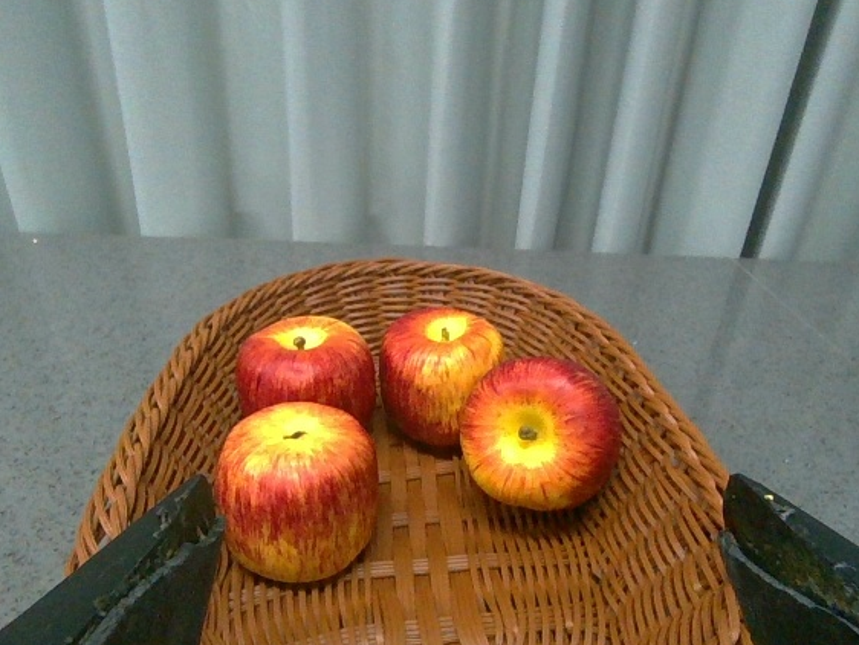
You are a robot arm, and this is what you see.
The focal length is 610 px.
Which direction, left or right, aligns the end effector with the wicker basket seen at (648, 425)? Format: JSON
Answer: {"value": "right"}
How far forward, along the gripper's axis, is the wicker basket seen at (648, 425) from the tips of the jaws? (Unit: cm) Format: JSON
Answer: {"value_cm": 15.1}
